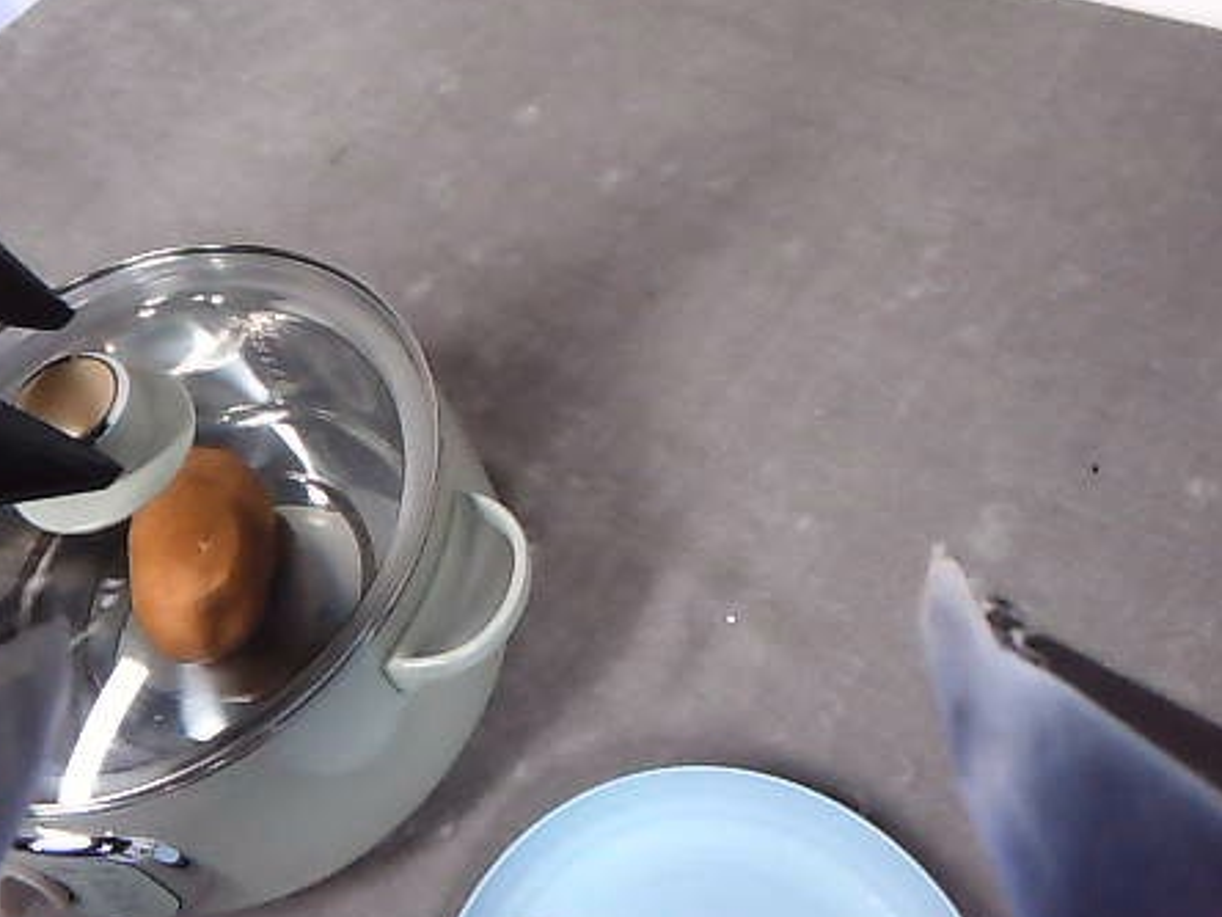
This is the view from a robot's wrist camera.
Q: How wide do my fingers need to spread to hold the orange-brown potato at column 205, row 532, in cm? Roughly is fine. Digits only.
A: 6
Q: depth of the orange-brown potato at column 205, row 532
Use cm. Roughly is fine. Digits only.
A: 48
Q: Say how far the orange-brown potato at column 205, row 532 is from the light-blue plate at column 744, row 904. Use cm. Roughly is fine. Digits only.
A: 24
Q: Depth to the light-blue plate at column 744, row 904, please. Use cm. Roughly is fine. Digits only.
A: 45
